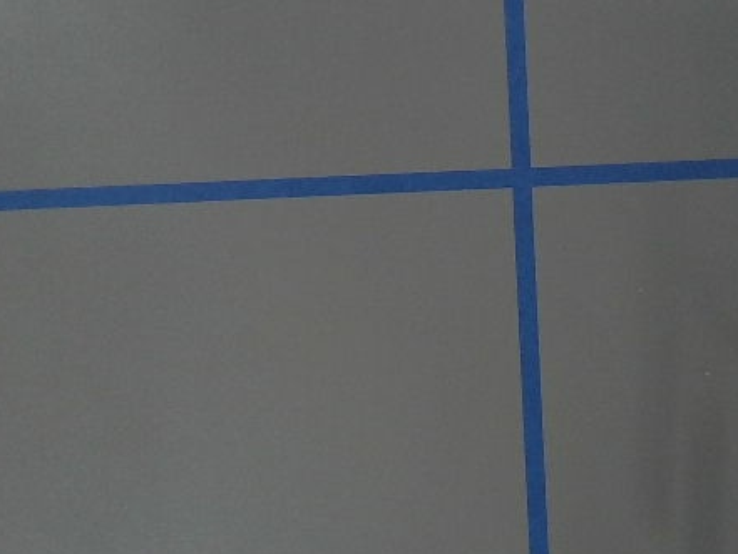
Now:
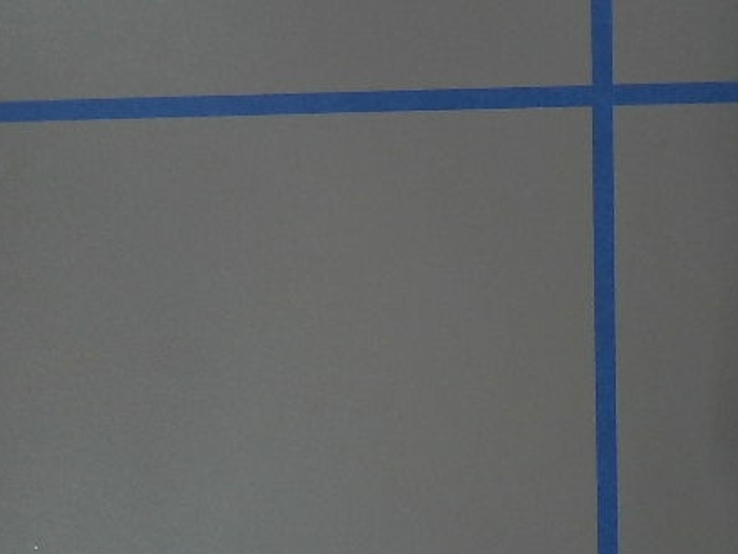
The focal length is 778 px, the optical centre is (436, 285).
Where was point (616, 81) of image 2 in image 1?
[534, 164]
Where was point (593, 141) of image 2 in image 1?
[514, 220]
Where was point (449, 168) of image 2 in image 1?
[380, 247]
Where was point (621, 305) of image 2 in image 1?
[546, 372]
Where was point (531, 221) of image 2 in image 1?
[459, 296]
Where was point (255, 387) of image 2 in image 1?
[199, 462]
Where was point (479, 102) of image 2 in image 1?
[407, 186]
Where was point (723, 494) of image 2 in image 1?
[648, 549]
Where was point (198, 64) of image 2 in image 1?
[139, 154]
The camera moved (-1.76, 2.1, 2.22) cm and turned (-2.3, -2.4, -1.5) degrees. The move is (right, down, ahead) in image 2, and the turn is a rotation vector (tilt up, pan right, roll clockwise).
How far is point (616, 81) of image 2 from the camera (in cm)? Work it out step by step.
Match in image 1: (534, 164)
Lens distortion: small
Corrected for the turn = (534, 164) rotated by (2.3, 2.4, 1.5) degrees = (572, 134)
Shift in y = 134 − 81 = 53 px
Pixels from centre = 134 − 285 = -151 px
Depth = (focal length × move down − pixels from centre × move ahead) / shift = (778 × 2.1 − (-151) × 2.22) / 53 = (1633.8 − (-335.22)) / 53 = 1969.02 / 53 = 37.2 cm
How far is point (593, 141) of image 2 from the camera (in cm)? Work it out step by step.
Match in image 1: (514, 220)
Lens distortion: small
Corrected for the turn = (514, 220) rotated by (2.3, 2.4, 1.5) degrees = (550, 191)
Shift in y = 191 − 141 = 50 px
Pixels from centre = 191 − 285 = -94 px
Depth = (focal length × move down − pixels from centre × move ahead) / shift = (778 × 2.1 − (-94) × 2.22) / 50 = (1633.8 − (-208.68)) / 50 = 1842.48 / 50 = 36.8 cm
